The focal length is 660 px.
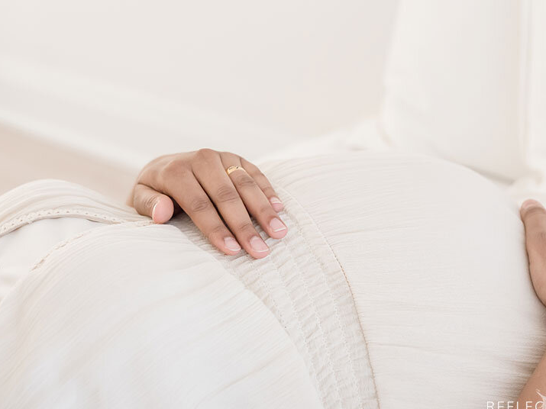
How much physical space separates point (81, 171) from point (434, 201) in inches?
78.5

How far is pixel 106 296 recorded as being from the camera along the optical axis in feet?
1.88

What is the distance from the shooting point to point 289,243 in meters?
0.72

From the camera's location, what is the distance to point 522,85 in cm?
123

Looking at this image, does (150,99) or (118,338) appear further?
(150,99)

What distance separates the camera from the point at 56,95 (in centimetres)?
289

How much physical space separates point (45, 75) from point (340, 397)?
2.63 meters

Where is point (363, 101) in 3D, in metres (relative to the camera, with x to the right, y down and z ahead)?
(0.27, -0.31, 1.98)

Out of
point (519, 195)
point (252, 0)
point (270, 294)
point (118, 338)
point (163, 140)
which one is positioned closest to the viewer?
point (118, 338)

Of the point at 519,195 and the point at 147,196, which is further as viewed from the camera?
the point at 519,195

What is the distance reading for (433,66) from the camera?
1323 millimetres

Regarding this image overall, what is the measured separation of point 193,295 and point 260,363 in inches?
3.4

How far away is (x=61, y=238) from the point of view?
0.71 m

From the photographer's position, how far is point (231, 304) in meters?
0.62

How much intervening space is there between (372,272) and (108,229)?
0.27 m

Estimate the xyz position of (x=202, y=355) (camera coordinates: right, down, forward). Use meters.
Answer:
(-0.06, 0.13, 0.57)

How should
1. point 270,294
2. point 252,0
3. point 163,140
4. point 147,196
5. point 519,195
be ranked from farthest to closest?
point 163,140, point 252,0, point 519,195, point 147,196, point 270,294

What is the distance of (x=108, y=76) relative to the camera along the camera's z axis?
2.70 meters

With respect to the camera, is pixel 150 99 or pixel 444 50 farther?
pixel 150 99

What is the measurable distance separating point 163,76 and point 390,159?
1.83 meters

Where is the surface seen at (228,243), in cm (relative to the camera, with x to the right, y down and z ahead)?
(-5, 4, 71)

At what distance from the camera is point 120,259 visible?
607 millimetres

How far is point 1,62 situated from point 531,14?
2.56 meters
